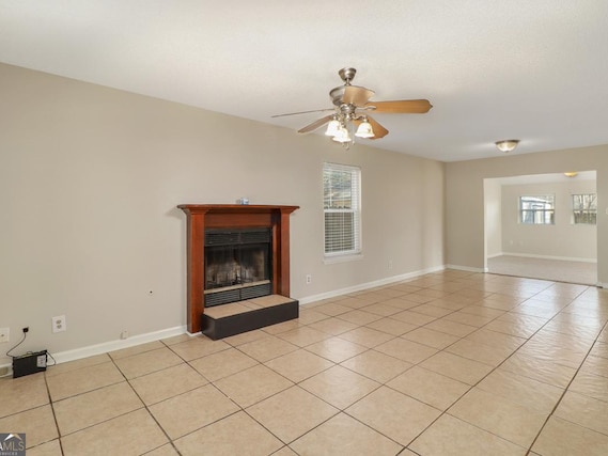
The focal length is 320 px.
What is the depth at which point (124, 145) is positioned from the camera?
3.09 metres

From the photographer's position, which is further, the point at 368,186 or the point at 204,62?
the point at 368,186

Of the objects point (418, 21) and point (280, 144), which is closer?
point (418, 21)

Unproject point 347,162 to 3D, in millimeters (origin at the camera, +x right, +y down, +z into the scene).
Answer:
(707, -1059, 5266)

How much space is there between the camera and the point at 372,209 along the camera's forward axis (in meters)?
5.68

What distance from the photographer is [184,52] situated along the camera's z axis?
2390 millimetres

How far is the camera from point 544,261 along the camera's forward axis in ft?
28.8

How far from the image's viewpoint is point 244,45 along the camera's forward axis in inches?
90.3

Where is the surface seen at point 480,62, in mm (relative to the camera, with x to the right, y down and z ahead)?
(1391, -1310, 2579)

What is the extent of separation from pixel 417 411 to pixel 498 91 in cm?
298

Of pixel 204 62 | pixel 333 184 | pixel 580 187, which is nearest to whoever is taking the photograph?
pixel 204 62

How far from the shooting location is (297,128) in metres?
4.48

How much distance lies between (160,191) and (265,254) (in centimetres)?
152

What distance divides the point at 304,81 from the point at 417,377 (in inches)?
104

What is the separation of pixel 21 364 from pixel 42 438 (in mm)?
1018

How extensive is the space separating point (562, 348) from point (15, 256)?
4853mm

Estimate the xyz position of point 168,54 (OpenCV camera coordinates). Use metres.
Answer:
(-1.02, -1.30, 2.42)

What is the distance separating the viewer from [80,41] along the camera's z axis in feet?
7.30

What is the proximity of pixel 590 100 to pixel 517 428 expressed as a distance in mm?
3451

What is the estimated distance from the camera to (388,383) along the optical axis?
244cm

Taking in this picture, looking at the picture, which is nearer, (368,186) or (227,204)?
(227,204)

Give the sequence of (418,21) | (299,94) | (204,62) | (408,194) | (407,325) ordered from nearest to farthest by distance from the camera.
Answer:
(418,21) < (204,62) < (299,94) < (407,325) < (408,194)

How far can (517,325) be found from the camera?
3.71 metres
